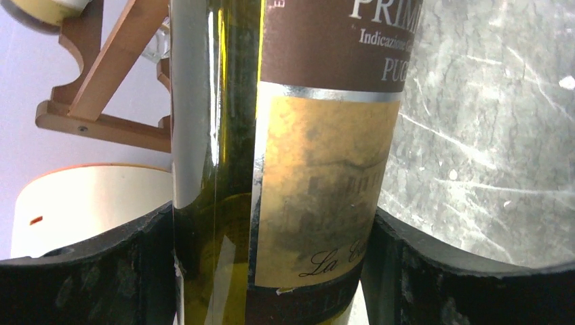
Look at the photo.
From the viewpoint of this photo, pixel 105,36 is 350mm away.
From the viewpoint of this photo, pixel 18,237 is 356mm away.
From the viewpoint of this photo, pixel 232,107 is 72mm away.
